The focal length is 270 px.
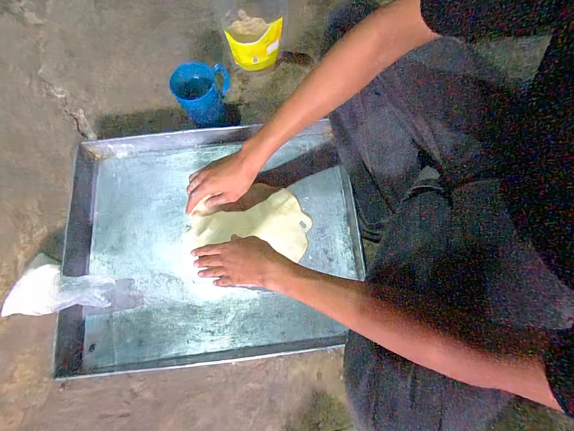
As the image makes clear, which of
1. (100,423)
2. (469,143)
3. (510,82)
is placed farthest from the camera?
(100,423)

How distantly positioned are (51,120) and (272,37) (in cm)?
49.9

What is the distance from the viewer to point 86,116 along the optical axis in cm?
57.7

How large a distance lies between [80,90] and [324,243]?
64.0 cm

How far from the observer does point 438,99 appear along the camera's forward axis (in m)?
0.37

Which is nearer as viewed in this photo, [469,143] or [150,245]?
[469,143]

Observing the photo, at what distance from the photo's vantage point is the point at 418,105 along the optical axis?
15.52 inches

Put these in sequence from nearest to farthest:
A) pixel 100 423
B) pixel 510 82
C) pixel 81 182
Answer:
pixel 510 82, pixel 100 423, pixel 81 182

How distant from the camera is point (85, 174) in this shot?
531 millimetres

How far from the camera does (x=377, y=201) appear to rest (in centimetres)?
46.6

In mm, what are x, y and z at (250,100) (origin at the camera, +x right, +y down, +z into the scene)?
(-81, -257, 596)

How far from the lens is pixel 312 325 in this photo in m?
0.47

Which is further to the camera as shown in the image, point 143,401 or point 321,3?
point 321,3

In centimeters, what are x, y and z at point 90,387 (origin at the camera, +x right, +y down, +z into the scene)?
(-32.1, 28.2, 43.7)

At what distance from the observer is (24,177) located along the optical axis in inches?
21.30

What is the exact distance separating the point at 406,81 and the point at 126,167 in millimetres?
534

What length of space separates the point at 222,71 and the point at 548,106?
1.648 feet

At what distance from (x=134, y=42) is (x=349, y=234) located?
2.183ft

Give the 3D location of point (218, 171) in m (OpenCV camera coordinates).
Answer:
(-0.115, -0.073, 0.448)

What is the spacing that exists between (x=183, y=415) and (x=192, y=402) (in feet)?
0.07

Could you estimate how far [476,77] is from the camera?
33.9 cm

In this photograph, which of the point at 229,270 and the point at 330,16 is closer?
the point at 229,270

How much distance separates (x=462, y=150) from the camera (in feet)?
1.26
